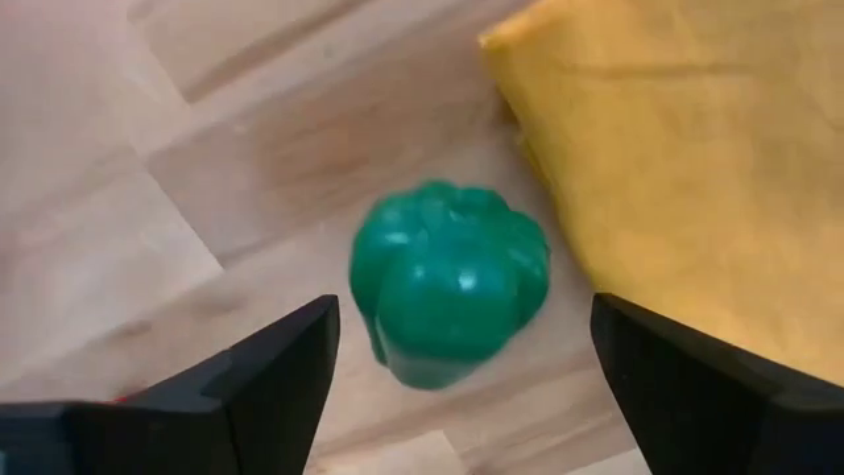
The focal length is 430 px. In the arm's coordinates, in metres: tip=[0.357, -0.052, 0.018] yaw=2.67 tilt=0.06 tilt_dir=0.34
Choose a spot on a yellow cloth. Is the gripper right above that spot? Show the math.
Yellow cloth: at (675, 94)
Going straight down, the gripper lands at: (471, 312)
Gap right in the image ≈ 0.046 m
Gap up in the image ≈ 0.053 m
Image right, in the arm's axes = (cos(yaw), sin(yaw)) = (cos(2.67), sin(2.67)) = (-0.891, 0.454)
Image up, in the arm's axes = (-sin(yaw), cos(yaw)) = (-0.454, -0.891)
Move = gap right × image right + gap up × image up = 0.046 × (-0.891, 0.454) + 0.053 × (-0.454, -0.891) = (-0.065, -0.026) m
Target = tip + move = (0.357, -0.052) + (-0.065, -0.026) = (0.292, -0.078) m
Distance to move = √((-0.065)² + (-0.026)²) = 0.070 m
Lined up (within 0.02 m)? 0.070 ≥ 0.02, so no
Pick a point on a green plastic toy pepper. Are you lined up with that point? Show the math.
Green plastic toy pepper: at (450, 252)
Going straight down, the gripper lands at: (471, 312)
Gap right in the image ≈ -0.006 m
Gap up in the image ≈ 0.023 m
Image right, in the arm's axes = (cos(yaw), sin(yaw)) = (cos(2.67), sin(2.67)) = (-0.891, 0.454)
Image up, in the arm's axes = (-sin(yaw), cos(yaw)) = (-0.454, -0.891)
Move = gap right × image right + gap up × image up = -0.006 × (-0.891, 0.454) + 0.023 × (-0.454, -0.891) = (-0.005, -0.023) m
Target = tip + move = (0.357, -0.052) + (-0.005, -0.023) = (0.352, -0.075) m
Distance to move = √((-0.005)² + (-0.023)²) = 0.024 m
Lined up (within 0.02 m)? 0.024 ≥ 0.02, so no
